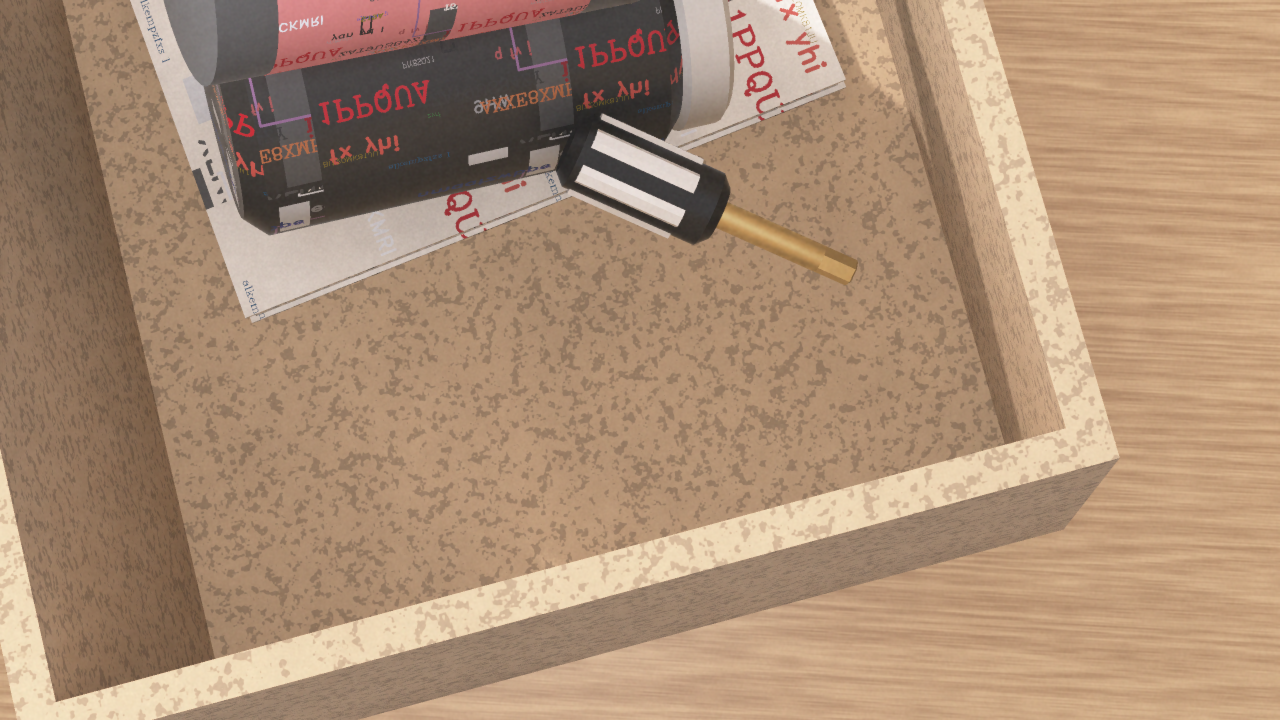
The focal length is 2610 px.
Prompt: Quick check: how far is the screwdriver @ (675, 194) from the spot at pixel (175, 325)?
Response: 17.8 centimetres

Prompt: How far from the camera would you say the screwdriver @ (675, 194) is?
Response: 69.7 centimetres

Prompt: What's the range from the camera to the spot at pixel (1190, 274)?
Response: 76.7 centimetres

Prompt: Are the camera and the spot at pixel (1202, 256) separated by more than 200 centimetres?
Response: no

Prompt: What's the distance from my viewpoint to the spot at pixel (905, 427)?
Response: 76.4 centimetres

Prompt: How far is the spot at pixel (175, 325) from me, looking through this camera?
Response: 78.8 centimetres

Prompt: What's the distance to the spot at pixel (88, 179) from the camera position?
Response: 77.7 centimetres

